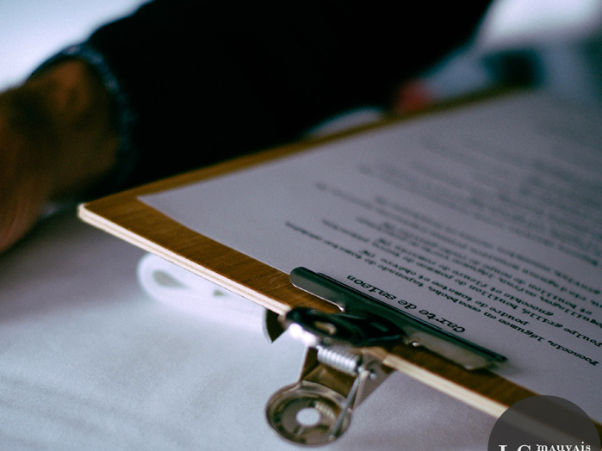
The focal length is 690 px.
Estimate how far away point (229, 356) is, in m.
0.26
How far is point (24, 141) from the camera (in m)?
0.31
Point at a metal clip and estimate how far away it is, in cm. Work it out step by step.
Position in the image: (347, 359)
Opposite edges: (266, 405), (426, 323)
Apparent span = √((426 - 266)² + (405 - 323)²) = 180 px
Physical span ≈ 5.6 cm
Distance = focal length × physical span / apparent span = 690 × 5.6 / 180 = 21.5 cm
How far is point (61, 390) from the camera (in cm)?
23.7
